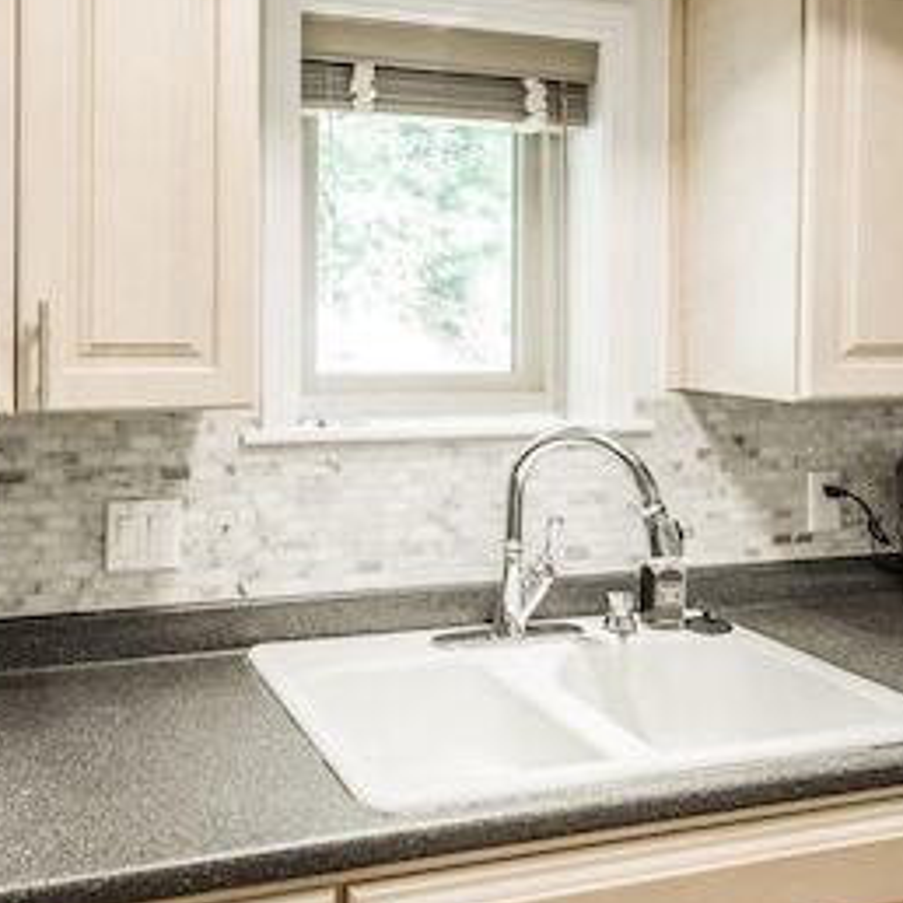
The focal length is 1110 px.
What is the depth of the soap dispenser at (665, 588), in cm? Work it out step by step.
Edge pixels: (662, 557), (662, 629)
Physical size ≈ 12.2 cm
Apparent size = 629 - 557 = 72 px
Distance = focal length × physical size / apparent size = 1110 × 12.2 / 72 = 188.1 cm
